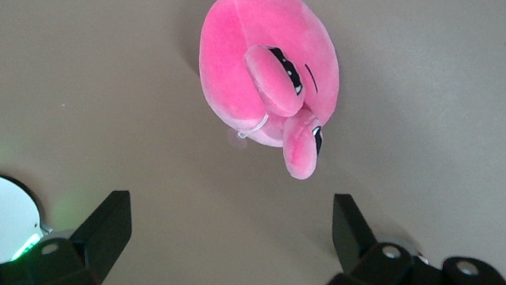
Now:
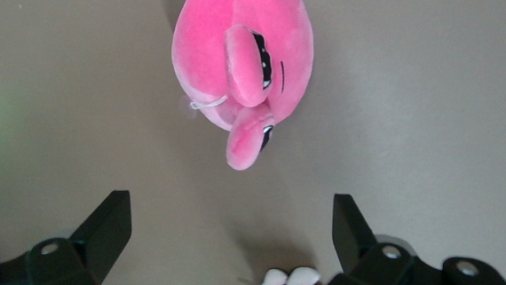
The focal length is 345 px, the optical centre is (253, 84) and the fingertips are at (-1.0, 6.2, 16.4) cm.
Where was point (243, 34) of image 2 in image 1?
[260, 52]
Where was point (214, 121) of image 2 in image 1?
[265, 142]
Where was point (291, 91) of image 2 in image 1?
[326, 88]
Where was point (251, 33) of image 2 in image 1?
[267, 49]
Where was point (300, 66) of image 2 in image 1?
[325, 61]
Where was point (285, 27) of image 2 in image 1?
[297, 32]
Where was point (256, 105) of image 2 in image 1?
[296, 113]
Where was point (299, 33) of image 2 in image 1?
[312, 32]
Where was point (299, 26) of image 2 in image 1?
[309, 26]
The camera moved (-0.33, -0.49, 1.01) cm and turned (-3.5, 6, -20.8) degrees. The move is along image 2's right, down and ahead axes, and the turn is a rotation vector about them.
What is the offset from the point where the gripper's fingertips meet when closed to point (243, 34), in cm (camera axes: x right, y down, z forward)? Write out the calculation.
Same point in image 1: (260, 52)
Lens distortion: small
With the camera's turn undone = (260, 52) rotated by (3.5, -6, 20.8) degrees = (239, 29)
Disparity in y = 29 - 34 = -5 px, too small to triangulate
Depth by eye ~ 25.5 cm
Right of the camera = (x - centre x) * depth / focal length = (243 - 253) * 25.5 / 345 = -0.7 cm
Down from the camera = (y - centre y) * depth / focal length = (34 - 84) * 25.5 / 345 = -3.7 cm
From the fingertips = (right, down, depth) - fingertips = (-0.7, -3.7, 25.5) - (-1.0, 6.2, 16.4) = (0.3, -9.9, 9.1) cm
Between the fingers? no
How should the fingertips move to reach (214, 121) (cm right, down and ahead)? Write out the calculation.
Same point in image 1: (265, 142)
Lens distortion: small
With the camera's turn undone = (265, 142) rotated by (3.5, -6, 20.8) degrees = (212, 115)
Disparity in y = 115 - 121 = -6 px, too small to triangulate
Depth by eye ~ 34.9 cm
Right of the camera = (x - centre x) * depth / focal length = (214 - 253) * 34.9 / 345 = -3.9 cm
Down from the camera = (y - centre y) * depth / focal length = (121 - 84) * 34.9 / 345 = 3.7 cm
From the fingertips = (right, down, depth) - fingertips = (-3.9, 3.7, 34.9) - (-1.0, 6.2, 16.4) = (-2.9, -2.5, 18.5) cm
Between the fingers? no
